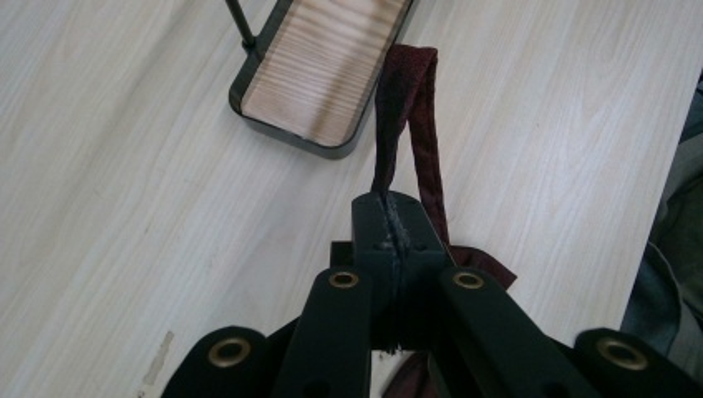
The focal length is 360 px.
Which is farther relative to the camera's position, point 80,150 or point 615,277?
point 80,150

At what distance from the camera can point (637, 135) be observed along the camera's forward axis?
275mm

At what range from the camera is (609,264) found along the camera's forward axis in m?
0.26

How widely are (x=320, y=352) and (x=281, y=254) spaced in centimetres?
21.9

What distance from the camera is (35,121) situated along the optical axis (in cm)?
29.4

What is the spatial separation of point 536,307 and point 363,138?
6.95 inches

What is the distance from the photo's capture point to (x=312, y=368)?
5.1 centimetres

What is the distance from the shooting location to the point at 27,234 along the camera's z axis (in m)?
0.28

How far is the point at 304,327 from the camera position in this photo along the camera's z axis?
60mm

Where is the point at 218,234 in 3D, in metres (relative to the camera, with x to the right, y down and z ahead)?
(-0.101, 0.027, 0.271)

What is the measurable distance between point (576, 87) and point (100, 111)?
38.6cm

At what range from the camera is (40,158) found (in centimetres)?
28.8

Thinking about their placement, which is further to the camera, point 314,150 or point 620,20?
point 620,20

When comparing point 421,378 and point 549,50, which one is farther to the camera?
point 549,50

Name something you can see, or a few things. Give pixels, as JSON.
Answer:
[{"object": "strap", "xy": [425, 123]}]

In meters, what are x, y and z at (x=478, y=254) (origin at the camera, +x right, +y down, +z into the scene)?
(0.091, 0.040, 0.259)

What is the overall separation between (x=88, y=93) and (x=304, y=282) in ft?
0.79

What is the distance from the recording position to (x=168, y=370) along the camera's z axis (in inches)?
10.03
